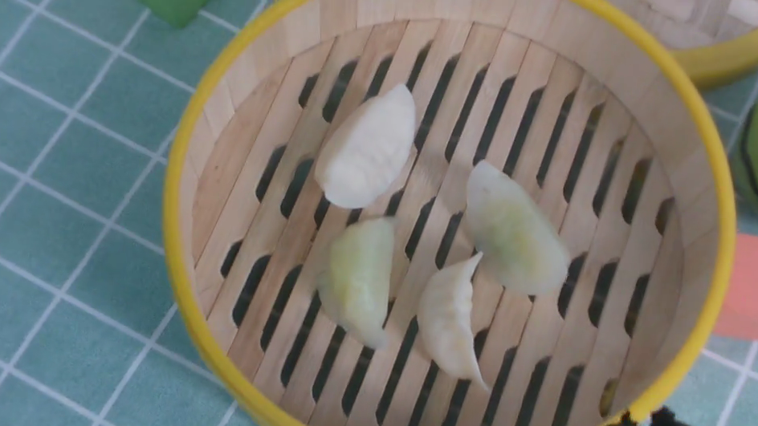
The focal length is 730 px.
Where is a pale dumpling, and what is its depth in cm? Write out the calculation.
Position in the image: (364, 155)
Endpoints: (329, 200), (412, 98)
Apparent span = √((412 - 329)² + (200 - 98)²) = 132 px
True span ≈ 5.7 cm
Depth = focal length · true span / apparent span = 730 · 5.7 / 132 = 31.5 cm
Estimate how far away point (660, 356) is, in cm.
28.2
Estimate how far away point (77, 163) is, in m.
0.352
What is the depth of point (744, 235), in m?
0.309
